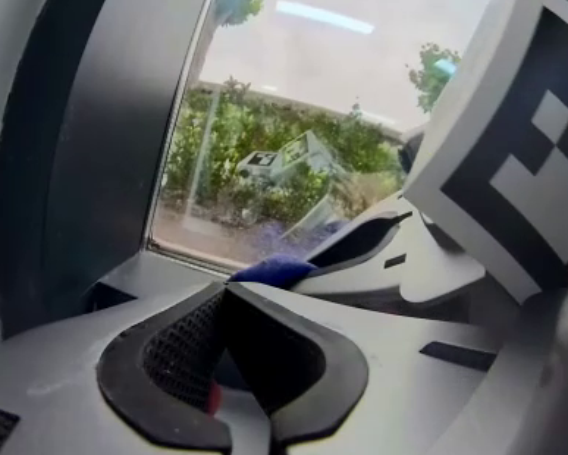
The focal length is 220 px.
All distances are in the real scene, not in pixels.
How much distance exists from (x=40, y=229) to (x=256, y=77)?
26.9 cm

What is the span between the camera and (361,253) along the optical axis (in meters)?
0.162

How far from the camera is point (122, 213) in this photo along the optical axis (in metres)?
0.132

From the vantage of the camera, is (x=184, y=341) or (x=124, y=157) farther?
(x=124, y=157)

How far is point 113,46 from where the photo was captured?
6.1 cm

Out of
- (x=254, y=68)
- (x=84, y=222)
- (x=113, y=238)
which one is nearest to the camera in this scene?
(x=84, y=222)

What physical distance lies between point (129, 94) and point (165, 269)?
15.1 cm

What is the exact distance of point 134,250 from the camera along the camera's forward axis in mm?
174

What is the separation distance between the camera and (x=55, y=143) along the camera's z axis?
0.054 meters

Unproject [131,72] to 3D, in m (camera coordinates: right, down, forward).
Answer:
(-0.083, -0.086, 0.084)

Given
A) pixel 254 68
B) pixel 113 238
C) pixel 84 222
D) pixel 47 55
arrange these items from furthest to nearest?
pixel 254 68, pixel 113 238, pixel 84 222, pixel 47 55

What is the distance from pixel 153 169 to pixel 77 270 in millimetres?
105

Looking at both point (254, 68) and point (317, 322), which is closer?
point (317, 322)

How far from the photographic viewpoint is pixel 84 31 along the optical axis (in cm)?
4.3

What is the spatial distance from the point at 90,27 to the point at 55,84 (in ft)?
0.099

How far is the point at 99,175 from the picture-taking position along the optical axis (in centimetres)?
9.1

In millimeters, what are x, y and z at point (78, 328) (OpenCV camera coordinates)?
(-63, 38, 52)

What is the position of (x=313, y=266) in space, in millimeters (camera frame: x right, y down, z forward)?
(19, 25, 151)

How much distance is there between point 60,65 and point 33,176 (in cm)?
5.2

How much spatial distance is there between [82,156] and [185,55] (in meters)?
0.141

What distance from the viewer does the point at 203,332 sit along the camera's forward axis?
0.091 m

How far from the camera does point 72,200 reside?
76 millimetres

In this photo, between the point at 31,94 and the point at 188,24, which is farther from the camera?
the point at 188,24
